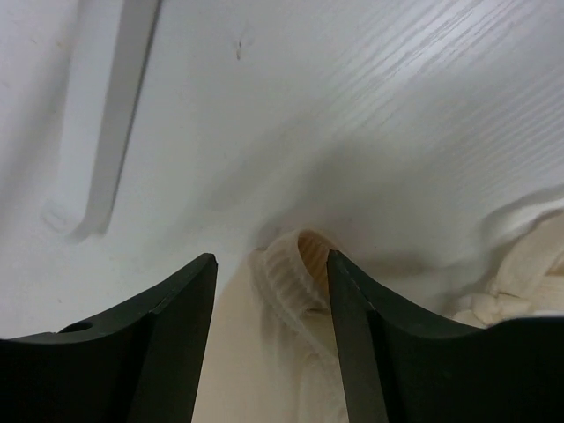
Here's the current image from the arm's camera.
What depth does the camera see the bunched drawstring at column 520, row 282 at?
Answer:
5.9 inches
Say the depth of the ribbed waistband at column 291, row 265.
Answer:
6.2 inches
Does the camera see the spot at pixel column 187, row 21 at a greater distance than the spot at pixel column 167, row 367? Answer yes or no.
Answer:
yes
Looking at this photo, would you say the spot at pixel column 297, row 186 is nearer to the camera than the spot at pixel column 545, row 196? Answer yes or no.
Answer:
no
